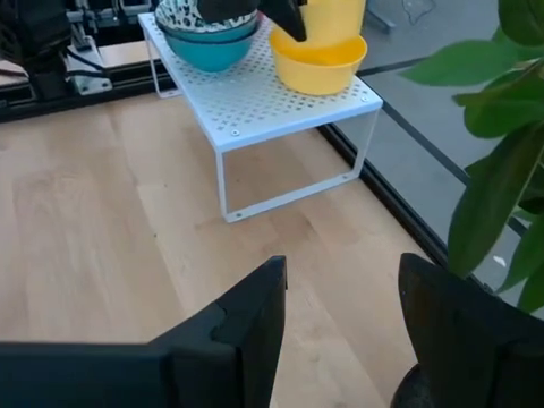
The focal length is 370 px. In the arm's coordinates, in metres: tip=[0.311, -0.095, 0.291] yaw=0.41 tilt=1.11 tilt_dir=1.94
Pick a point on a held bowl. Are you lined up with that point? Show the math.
Held bowl: at (336, 17)
Going straight down, the gripper lands: below the image
Offset right in the image ≈ 0.027 m
Offset up in the image ≈ 0.359 m
Image right, in the arm's axes = (cos(yaw), sin(yaw)) = (cos(0.41), sin(0.41)) = (0.917, 0.399)
Image up, in the arm's axes = (-sin(yaw), cos(yaw)) = (-0.399, 0.917)
Move = offset right · image right + offset up · image up = 0.027 · (0.917, 0.399) + 0.359 · (-0.399, 0.917) = (-0.118, 0.340) m
Goal = tip + move = (0.311, -0.095) + (-0.118, 0.340) = (0.193, 0.245) m
Length of the move = √((-0.118)² + 0.340²) = 0.360 m
Lined up (within 0.02 m)? 0.360 ≥ 0.02, so no
